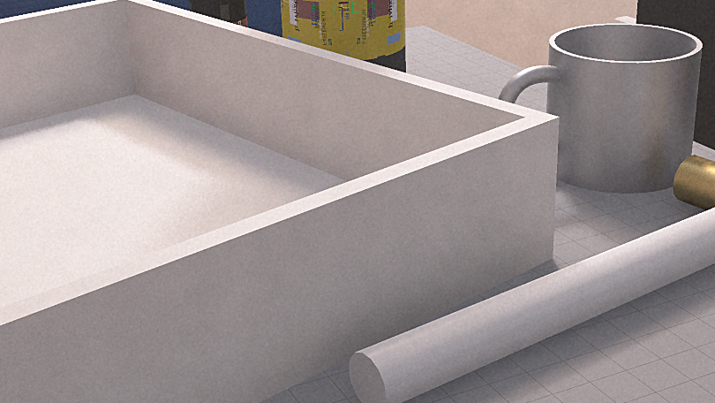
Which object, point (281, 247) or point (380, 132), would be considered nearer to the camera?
point (281, 247)

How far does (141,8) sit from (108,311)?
1.419 ft

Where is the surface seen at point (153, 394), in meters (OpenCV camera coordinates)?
(-0.075, 0.071, 0.396)

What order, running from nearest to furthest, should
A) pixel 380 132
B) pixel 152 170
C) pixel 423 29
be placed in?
pixel 380 132
pixel 152 170
pixel 423 29

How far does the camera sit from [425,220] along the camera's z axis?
47.0 centimetres

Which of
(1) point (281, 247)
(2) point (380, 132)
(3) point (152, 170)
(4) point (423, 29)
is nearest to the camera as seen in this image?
(1) point (281, 247)

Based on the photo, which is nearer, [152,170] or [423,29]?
[152,170]

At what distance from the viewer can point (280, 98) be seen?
0.665 metres

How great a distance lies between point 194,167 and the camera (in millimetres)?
665

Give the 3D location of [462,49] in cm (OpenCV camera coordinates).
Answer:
(8.8, -12.6, 90.0)

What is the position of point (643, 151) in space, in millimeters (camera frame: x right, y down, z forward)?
(161, -28, 605)

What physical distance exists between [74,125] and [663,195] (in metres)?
0.395

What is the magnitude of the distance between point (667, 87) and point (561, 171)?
0.257 feet

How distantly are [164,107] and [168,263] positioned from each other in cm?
40.8

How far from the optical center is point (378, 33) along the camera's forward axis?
73.6cm

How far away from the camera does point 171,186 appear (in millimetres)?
638

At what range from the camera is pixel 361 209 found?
442 millimetres

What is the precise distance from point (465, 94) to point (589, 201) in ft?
0.357

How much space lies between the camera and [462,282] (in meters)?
0.501

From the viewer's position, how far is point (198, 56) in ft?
2.374

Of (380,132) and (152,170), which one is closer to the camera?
(380,132)

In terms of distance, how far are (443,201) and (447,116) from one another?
92 mm

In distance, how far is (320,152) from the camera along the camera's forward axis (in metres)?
0.649
